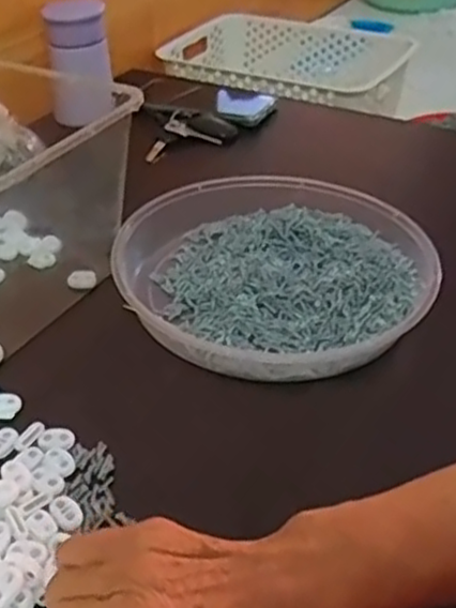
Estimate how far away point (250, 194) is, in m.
0.537
